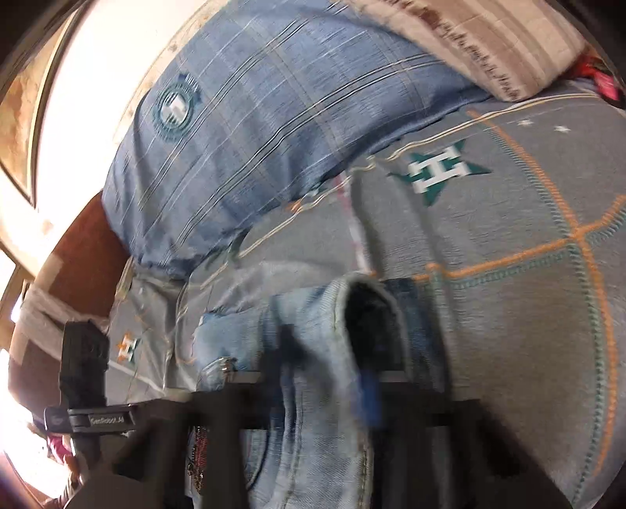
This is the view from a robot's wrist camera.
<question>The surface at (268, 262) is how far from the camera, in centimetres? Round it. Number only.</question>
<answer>32</answer>
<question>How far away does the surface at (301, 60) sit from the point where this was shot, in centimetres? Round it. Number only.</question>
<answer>28</answer>
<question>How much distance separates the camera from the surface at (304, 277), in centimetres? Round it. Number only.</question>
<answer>26</answer>
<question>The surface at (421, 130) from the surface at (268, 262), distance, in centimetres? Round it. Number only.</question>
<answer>29</answer>
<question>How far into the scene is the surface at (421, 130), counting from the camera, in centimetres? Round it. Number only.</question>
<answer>29</answer>
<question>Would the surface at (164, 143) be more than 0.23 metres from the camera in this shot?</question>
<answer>Yep.</answer>
